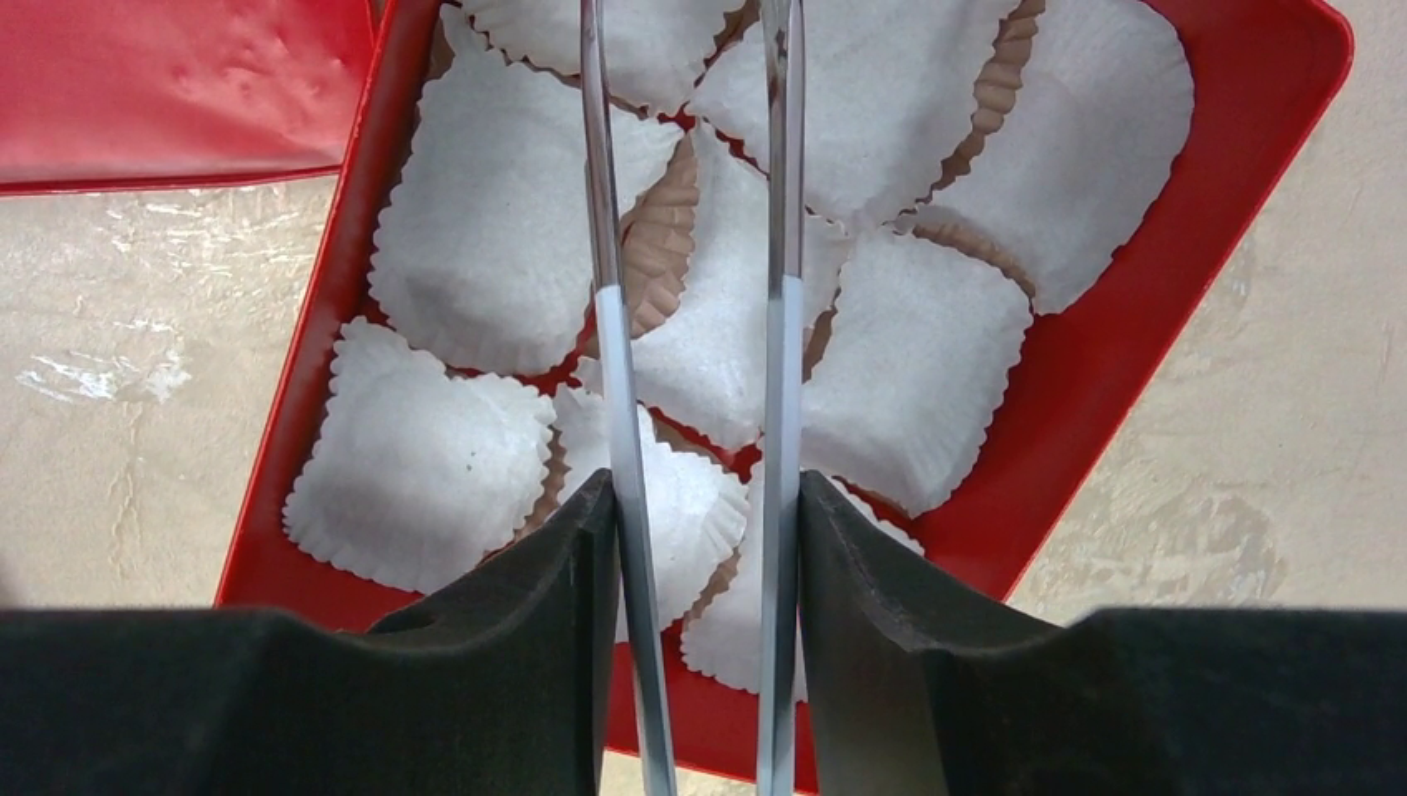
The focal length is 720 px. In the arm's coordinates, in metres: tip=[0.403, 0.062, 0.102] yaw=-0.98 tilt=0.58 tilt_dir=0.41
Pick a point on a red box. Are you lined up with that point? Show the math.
Red box: pixel (1268, 45)
Going straight down, the gripper lands at: (684, 387)
Gap right in the image ~ 0.146 m
Gap up in the image ~ 0.091 m
Image right, in the arm's axes = (cos(yaw), sin(yaw)) = (cos(-0.98), sin(-0.98)) = (0.557, -0.830)
Image up, in the arm's axes = (-sin(yaw), cos(yaw)) = (0.830, 0.557)
Move = gap right * image right + gap up * image up = 0.146 * (0.557, -0.830) + 0.091 * (0.830, 0.557) = (0.157, -0.070) m
Target = tip + move = (0.403, 0.062) + (0.157, -0.070) = (0.560, -0.008) m
Distance to move = sqrt(0.157**2 + (-0.070)**2) = 0.172 m
Lined up (within 0.02 m)? 0.172 >= 0.02, so no
